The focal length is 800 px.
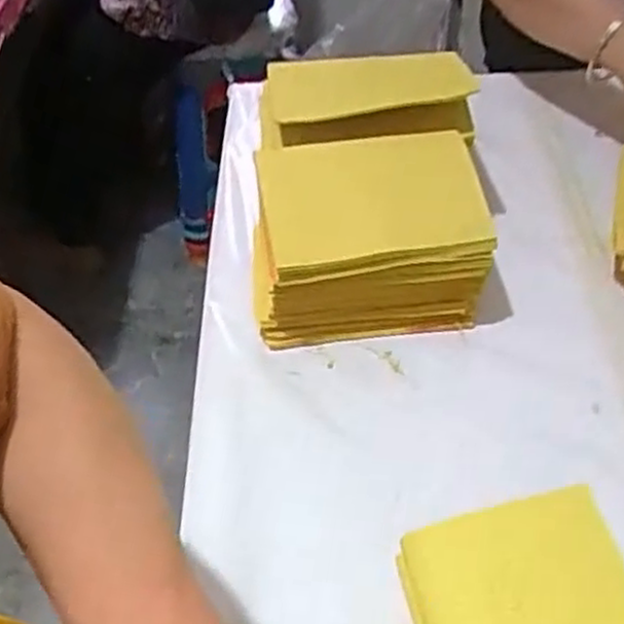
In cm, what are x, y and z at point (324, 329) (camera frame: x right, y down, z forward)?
(0.9, 1.4, 62.3)

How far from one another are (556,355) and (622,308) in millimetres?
73

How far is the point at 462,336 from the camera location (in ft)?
2.072

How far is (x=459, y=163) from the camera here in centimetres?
67.9

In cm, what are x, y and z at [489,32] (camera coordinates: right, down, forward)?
(27.7, -43.4, 133.9)

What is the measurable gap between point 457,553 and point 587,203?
41.9 cm

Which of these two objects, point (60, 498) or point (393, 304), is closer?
point (60, 498)

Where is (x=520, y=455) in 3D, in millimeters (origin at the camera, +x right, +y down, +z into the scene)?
(143, 100, 555)

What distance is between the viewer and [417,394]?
1.934 feet

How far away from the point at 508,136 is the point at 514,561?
1.778ft

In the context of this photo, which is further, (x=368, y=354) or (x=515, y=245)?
(x=515, y=245)

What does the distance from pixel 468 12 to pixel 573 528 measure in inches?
41.45

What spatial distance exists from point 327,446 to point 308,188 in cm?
21.1

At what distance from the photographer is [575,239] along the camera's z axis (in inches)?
28.30

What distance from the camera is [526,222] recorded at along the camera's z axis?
0.760 metres

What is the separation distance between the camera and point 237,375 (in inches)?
24.54

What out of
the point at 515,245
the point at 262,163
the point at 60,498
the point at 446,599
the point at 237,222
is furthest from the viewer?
the point at 237,222

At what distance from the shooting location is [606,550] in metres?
0.407

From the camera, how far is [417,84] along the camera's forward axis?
0.666 m

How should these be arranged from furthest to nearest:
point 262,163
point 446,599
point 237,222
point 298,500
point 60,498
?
point 237,222 → point 262,163 → point 298,500 → point 446,599 → point 60,498

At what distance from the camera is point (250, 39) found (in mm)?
1737

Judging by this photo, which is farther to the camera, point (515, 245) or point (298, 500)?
point (515, 245)
